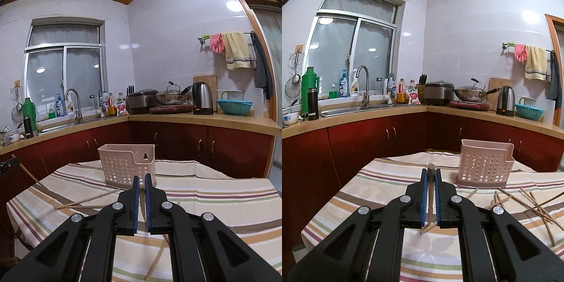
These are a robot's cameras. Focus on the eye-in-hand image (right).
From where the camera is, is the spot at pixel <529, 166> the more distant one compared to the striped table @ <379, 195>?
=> Yep
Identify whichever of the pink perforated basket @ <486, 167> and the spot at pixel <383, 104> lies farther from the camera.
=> Probably the spot at pixel <383, 104>.
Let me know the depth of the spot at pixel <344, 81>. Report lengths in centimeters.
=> It's 98.0 cm away.
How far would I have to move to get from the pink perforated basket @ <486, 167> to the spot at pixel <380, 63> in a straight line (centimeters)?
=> Roughly 158.5 cm.
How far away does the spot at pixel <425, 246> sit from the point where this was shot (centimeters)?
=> Maybe 21.3 cm.
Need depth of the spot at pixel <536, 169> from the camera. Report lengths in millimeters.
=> Roughly 624 mm.
